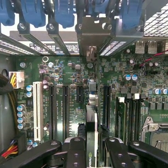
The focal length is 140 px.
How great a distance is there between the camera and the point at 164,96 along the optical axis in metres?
0.210

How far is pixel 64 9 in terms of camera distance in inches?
3.26

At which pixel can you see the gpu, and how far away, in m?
(91, 140), 0.121 m

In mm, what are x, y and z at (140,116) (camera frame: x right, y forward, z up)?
(88, 212, -50)

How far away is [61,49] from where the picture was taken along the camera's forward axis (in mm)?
157

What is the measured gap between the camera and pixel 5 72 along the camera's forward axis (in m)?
0.192

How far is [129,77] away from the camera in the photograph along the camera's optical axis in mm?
204

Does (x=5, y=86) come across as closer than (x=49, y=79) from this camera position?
Yes

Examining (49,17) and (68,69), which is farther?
(68,69)

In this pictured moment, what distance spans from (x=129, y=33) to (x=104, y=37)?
0.058ft

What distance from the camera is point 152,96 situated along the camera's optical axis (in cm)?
21.0

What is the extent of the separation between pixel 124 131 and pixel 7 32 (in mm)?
188

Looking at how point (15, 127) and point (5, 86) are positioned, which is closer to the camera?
point (5, 86)

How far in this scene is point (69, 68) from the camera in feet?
0.680

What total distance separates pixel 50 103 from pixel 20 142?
68 millimetres

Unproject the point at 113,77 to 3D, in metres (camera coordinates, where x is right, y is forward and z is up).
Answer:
(0.044, 0.208, 0.010)

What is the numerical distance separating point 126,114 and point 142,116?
27 mm

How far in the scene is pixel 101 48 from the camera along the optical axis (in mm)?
141
